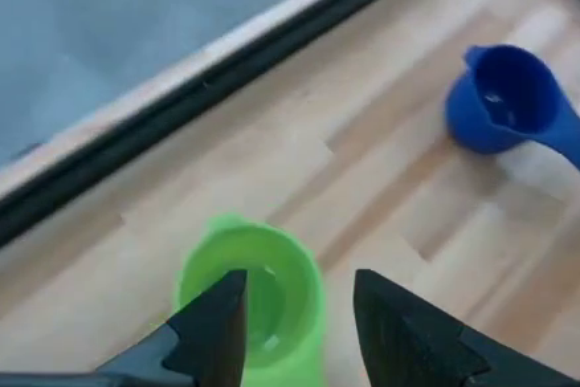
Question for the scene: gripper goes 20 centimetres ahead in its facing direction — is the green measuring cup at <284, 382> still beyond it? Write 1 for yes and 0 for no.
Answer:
0
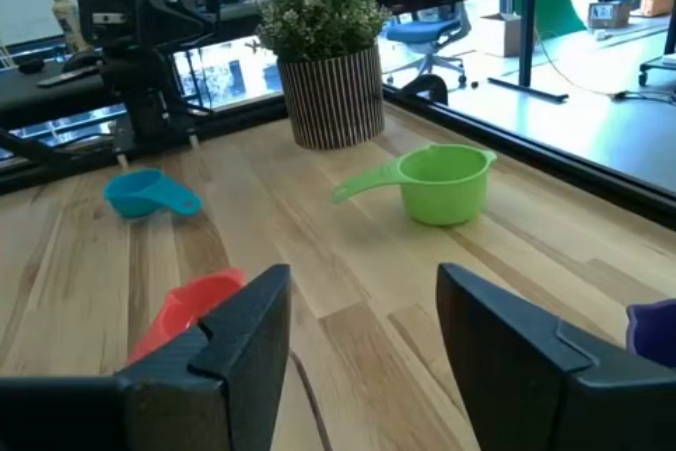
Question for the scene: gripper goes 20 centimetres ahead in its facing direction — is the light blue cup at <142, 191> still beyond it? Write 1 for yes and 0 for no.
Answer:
1
